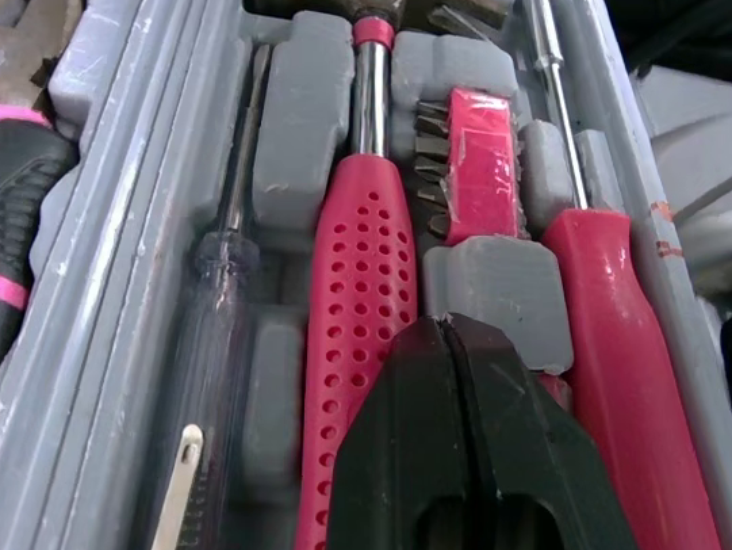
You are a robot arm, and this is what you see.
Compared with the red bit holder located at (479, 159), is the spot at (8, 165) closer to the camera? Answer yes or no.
Yes.
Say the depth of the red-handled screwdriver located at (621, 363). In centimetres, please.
10.6 cm, roughly.
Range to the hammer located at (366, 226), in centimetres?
Roughly 11.0 cm.
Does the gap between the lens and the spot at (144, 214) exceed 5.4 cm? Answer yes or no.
Yes.
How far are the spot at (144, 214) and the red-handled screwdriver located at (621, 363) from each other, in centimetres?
About 9.8 cm, straight-line.
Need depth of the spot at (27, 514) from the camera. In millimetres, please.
It's roughly 76 mm from the lens.
